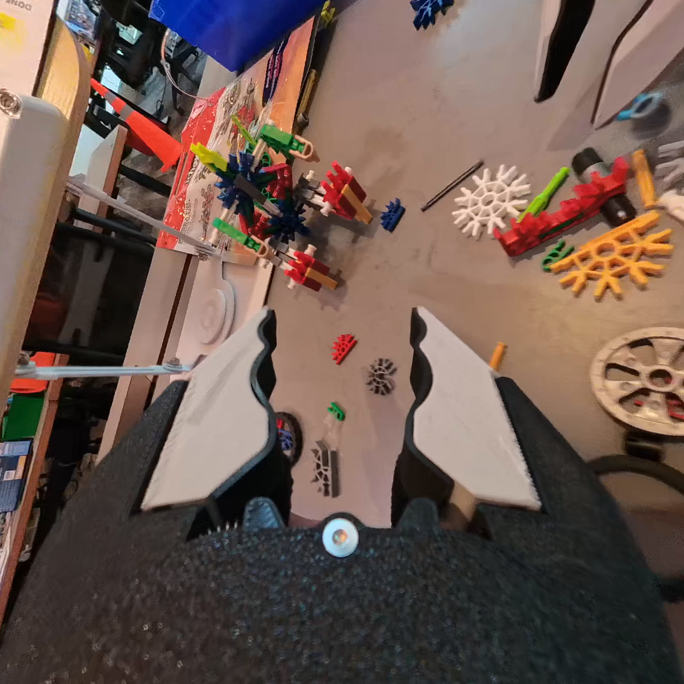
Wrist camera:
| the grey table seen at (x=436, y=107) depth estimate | 7.8 in |
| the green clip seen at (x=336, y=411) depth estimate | 8.2 in |
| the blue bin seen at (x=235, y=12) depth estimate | 13.5 in |
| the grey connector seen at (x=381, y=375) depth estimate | 7.5 in |
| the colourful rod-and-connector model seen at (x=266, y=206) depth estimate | 8.9 in |
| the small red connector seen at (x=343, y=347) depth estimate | 8.4 in |
